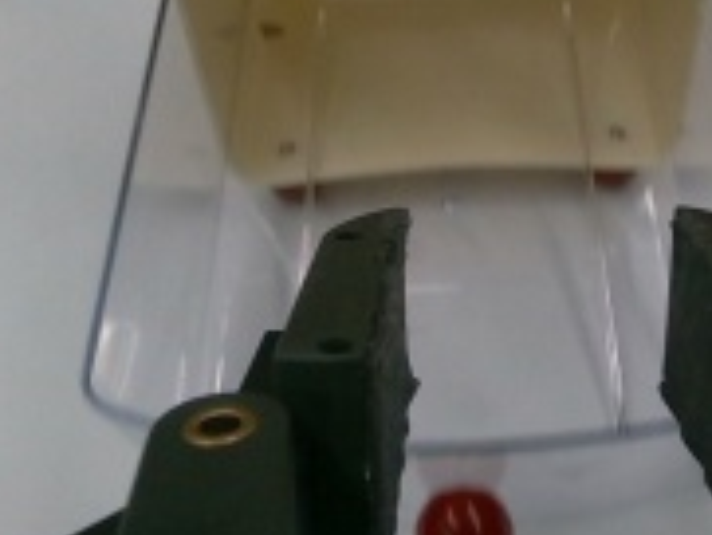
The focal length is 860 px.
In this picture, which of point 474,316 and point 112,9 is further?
point 112,9

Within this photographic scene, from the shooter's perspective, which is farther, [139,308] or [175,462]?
[139,308]

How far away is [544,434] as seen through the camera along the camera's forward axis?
0.19 m

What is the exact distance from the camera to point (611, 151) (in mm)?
239

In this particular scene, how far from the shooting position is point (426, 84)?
26.8 cm

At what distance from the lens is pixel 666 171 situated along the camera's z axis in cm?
24.5

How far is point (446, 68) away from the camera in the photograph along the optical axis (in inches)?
10.76

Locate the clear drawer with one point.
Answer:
(422, 336)

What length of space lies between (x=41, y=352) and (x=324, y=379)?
0.17 metres

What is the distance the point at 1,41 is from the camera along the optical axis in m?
0.33

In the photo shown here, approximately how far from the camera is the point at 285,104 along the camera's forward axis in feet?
0.88

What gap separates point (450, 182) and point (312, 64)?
0.211ft

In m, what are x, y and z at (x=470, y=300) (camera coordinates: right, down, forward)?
(0.031, 0.009, 0.225)

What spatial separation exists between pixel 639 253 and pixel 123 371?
13.8 centimetres

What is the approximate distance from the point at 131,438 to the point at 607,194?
144 mm

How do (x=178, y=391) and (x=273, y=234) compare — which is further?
(x=273, y=234)

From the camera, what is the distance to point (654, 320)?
214 millimetres

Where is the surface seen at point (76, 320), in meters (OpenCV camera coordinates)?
(-0.072, 0.013, 0.235)
